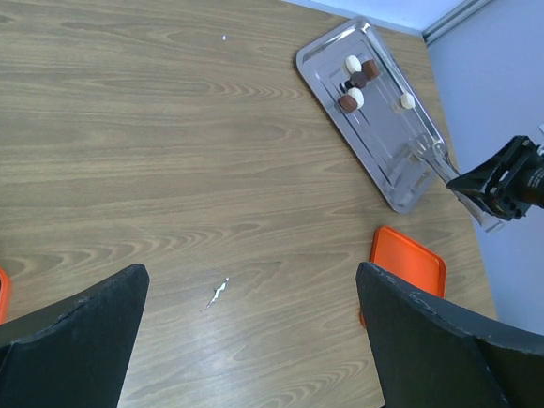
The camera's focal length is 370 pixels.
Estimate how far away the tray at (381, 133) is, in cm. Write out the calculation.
Actual size ≈ 35.3 cm
Opposite edges: (326, 35), (429, 185)
Size in pixels = √((429 − 326)² + (185 − 35)²) = 182 px
Depth = focal length × actual size ÷ size in pixels = 370 × 35.3 ÷ 182 = 71.8 cm
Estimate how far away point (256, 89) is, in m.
0.576
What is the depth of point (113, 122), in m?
0.452
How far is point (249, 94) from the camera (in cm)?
56.7
